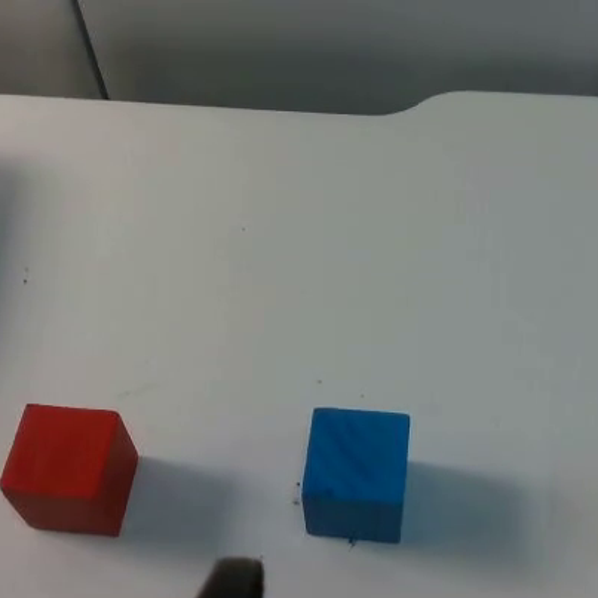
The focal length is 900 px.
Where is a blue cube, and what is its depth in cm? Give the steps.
Position in the image: (356, 451)
Edge pixels: (349, 537), (360, 412)
Span in the image = sqrt((360 - 349)**2 + (537 - 412)**2) = 125 px
True span ~ 6.5 cm
Distance from the camera = focal length * true span / span in the image = 900 * 6.5 / 125 = 46.8 cm
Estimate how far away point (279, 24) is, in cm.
65.3
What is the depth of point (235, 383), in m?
0.526
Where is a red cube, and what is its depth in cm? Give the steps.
Position in the image: (67, 478)
Edge pixels: (6, 463), (132, 475)
Span in the image = sqrt((132 - 6)**2 + (475 - 463)**2) = 127 px
True span ~ 6.5 cm
Distance from the camera = focal length * true span / span in the image = 900 * 6.5 / 127 = 46.1 cm
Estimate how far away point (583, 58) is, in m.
0.644
